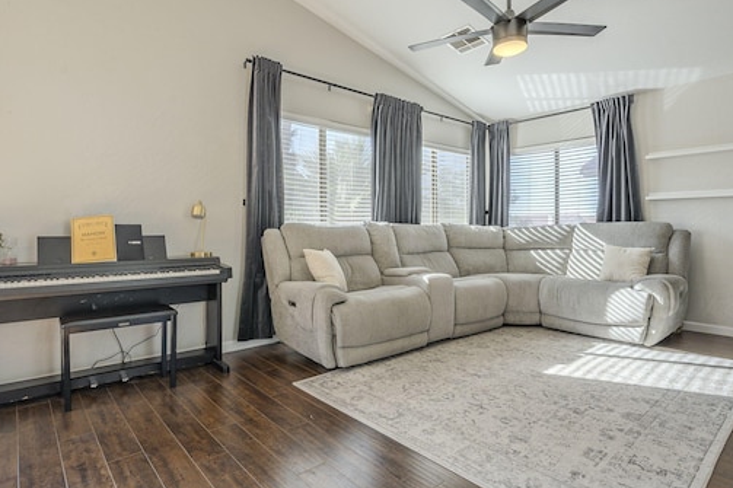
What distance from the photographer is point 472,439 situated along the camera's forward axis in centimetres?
210

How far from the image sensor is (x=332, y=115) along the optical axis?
4356mm

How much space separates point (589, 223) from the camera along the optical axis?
470cm

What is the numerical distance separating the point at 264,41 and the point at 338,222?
187 cm

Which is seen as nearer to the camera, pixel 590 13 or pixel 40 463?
pixel 40 463

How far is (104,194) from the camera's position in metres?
3.06

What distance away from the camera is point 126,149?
3150mm

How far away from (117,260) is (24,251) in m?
0.56

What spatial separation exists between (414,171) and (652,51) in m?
2.55

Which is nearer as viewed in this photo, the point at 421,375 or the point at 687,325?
the point at 421,375

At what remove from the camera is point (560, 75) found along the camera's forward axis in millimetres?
4482

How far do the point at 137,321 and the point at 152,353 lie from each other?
78cm

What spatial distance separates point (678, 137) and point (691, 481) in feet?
12.6

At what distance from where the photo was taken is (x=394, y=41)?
14.6 ft

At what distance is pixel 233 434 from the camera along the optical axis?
2.19 m

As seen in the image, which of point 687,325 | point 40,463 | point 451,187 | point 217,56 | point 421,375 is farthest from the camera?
point 451,187

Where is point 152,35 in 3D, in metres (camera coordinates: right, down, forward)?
(-1.66, -1.62, 3.25)

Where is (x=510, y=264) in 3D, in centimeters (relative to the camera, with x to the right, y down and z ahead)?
(178, 24, 516)

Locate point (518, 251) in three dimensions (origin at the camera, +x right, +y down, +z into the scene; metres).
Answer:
(1.88, 0.08, 5.17)

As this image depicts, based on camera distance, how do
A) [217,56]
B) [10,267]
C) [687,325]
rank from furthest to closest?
[687,325]
[217,56]
[10,267]

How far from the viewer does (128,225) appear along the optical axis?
10.0 ft

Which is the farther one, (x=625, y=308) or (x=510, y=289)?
(x=510, y=289)

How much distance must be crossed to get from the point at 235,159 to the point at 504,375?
2.79 m
